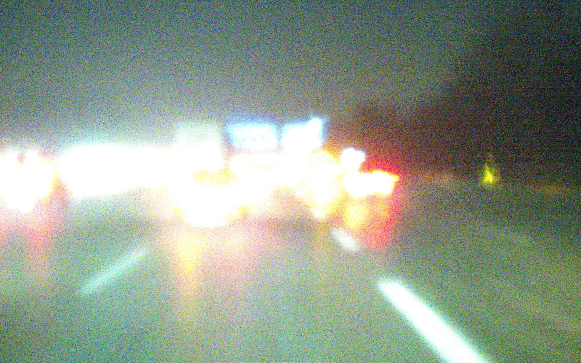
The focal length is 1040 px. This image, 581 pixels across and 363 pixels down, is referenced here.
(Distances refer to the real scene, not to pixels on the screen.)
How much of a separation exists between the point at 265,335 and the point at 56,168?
22871 mm

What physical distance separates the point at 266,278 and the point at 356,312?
3621 millimetres

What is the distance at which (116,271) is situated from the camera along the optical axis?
14659 mm

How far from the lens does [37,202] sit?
31.2 metres

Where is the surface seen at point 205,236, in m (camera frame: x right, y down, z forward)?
(-1.76, 1.23, 21.87)

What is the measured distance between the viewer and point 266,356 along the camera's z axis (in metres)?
8.33

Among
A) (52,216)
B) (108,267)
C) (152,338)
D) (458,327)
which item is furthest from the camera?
(52,216)

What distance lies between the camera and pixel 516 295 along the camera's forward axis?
12.5 m

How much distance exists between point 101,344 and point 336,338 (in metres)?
2.09

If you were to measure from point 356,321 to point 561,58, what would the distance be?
53.3m

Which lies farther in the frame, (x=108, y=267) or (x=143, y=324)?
(x=108, y=267)

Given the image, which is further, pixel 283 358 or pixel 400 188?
pixel 400 188

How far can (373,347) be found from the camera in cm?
886

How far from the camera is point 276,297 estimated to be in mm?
12109

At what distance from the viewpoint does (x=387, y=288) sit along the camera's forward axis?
13.3 m

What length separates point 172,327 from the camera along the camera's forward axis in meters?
10.0

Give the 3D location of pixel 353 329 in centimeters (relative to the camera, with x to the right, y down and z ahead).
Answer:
(62, 144, 991)

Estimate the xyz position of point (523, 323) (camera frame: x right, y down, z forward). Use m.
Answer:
(2.30, 1.42, 10.15)

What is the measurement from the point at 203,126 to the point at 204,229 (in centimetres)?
3541

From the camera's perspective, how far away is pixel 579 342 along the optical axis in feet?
29.9

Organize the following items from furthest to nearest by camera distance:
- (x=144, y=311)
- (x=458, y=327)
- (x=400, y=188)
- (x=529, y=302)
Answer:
(x=400, y=188), (x=529, y=302), (x=144, y=311), (x=458, y=327)

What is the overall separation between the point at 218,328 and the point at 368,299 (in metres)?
2.89
